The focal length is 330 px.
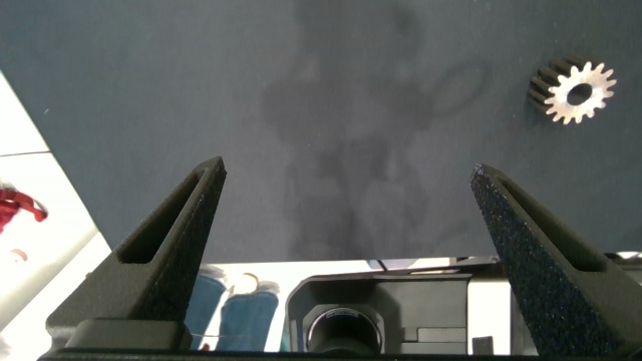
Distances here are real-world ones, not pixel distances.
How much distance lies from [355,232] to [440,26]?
0.194 m

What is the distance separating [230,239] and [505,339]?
0.362 metres

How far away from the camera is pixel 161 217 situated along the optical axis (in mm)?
89

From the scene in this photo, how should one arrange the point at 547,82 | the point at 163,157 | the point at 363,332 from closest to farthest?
the point at 547,82 → the point at 163,157 → the point at 363,332

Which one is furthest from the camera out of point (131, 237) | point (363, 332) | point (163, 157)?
point (363, 332)

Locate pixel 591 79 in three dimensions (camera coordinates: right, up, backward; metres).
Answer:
(0.177, 0.066, -0.211)

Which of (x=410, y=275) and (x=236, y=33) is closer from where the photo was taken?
(x=236, y=33)

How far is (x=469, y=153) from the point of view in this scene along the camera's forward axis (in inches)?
10.72

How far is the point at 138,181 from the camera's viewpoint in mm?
307

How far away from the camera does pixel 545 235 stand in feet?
0.279

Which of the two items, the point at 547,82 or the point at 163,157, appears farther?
the point at 163,157

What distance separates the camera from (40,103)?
272mm

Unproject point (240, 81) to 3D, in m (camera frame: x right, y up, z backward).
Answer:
(-0.062, 0.076, -0.252)

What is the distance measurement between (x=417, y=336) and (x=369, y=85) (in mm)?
334

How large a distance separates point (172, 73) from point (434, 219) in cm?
26.1

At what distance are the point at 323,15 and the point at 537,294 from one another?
0.208 m

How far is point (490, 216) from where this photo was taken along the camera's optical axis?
111mm

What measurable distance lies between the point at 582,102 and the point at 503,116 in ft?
0.161

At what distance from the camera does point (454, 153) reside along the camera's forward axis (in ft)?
0.896

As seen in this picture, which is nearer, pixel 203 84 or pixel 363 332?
pixel 203 84

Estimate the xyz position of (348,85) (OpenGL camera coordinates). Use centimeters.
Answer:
(2.1, 7.2, -24.9)

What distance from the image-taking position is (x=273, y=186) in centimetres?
30.3

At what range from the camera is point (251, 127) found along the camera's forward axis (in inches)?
10.72
